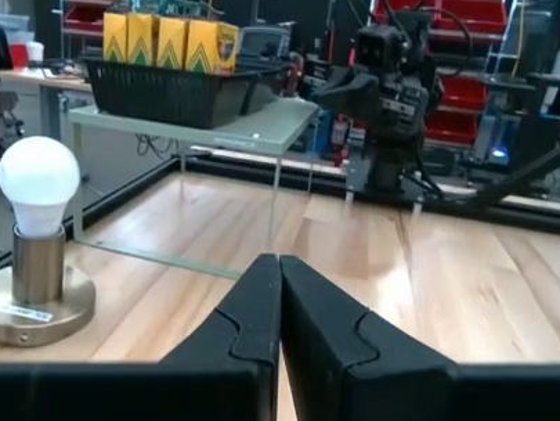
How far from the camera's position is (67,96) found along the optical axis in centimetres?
262.2

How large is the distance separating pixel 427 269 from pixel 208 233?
0.27 m

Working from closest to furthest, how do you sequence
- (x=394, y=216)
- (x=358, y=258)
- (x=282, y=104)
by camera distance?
(x=358, y=258) → (x=282, y=104) → (x=394, y=216)

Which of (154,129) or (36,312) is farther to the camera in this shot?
(154,129)

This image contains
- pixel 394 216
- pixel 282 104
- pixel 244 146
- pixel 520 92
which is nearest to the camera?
pixel 244 146

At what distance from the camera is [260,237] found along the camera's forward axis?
1.898 feet

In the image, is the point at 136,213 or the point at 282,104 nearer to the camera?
the point at 136,213

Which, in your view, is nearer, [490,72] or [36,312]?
[36,312]

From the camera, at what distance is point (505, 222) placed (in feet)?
2.40

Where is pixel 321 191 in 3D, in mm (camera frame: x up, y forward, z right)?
(32, 769, 68)

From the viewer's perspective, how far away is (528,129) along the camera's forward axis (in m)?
3.47

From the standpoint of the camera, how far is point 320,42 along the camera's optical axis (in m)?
3.86

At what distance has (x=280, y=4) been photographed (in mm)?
3975

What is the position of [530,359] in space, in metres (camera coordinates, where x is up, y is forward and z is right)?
(-0.130, 0.414, 0.218)

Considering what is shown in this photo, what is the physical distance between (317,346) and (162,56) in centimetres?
40.2

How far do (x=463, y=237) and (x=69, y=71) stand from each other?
230.0 cm

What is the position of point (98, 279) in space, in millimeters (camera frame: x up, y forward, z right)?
(-69, 439, -183)

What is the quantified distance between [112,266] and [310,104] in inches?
14.78

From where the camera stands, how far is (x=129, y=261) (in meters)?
0.48

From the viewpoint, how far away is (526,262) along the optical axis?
610mm

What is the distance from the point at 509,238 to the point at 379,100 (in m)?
0.30

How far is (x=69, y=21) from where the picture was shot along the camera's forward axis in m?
4.21

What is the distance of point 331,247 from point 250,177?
258mm
